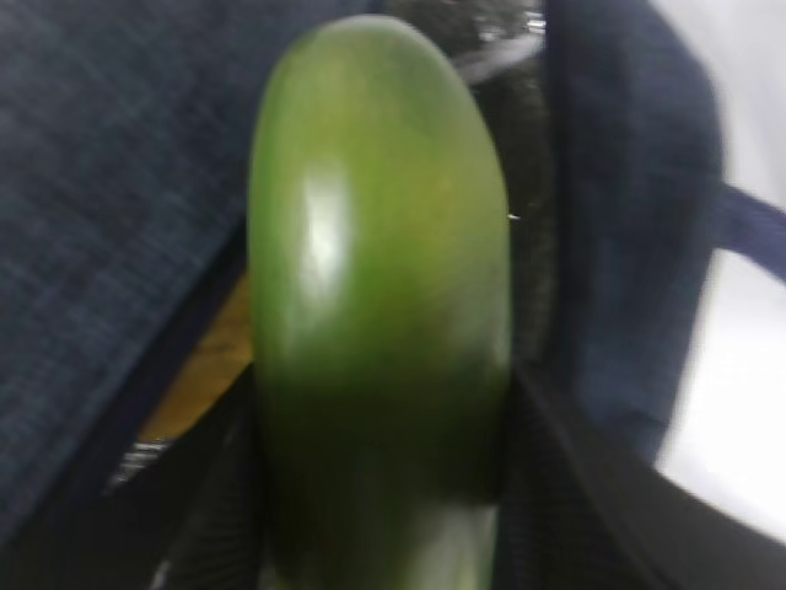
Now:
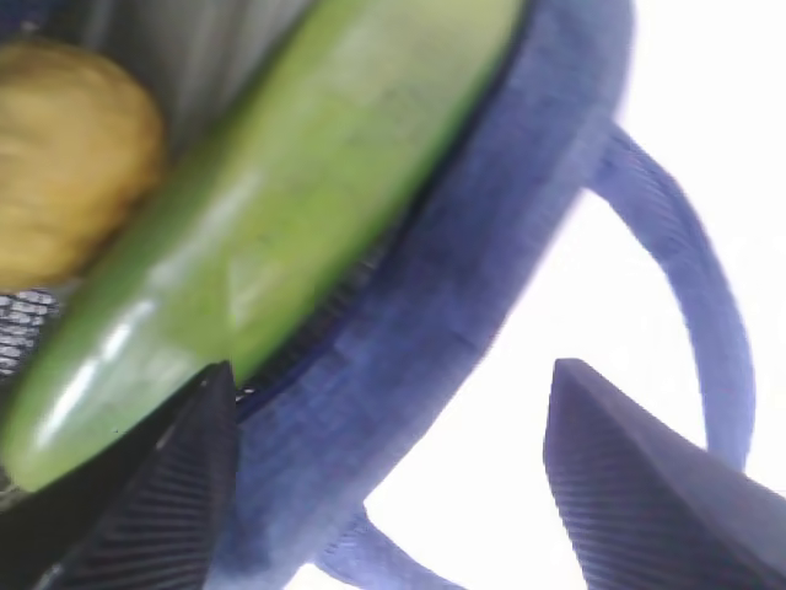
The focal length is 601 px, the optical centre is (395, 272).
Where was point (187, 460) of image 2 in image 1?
on the gripper
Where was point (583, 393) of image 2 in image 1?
on the gripper
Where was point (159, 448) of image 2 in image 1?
on the gripper
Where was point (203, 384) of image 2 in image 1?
on the gripper
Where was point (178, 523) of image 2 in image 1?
on the gripper
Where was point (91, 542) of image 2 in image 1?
on the gripper
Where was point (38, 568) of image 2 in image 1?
on the gripper
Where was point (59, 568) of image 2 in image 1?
on the gripper
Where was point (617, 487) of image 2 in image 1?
on the gripper
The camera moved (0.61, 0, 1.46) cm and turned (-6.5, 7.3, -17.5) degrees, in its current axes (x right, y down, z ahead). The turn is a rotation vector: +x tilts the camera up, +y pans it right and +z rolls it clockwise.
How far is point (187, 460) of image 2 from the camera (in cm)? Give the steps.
In image 1: it moves with the camera, so can't triangulate
Depth ≈ 9.3 cm
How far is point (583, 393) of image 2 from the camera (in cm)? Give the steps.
In image 1: it moves with the camera, so can't triangulate
Depth ≈ 10.1 cm
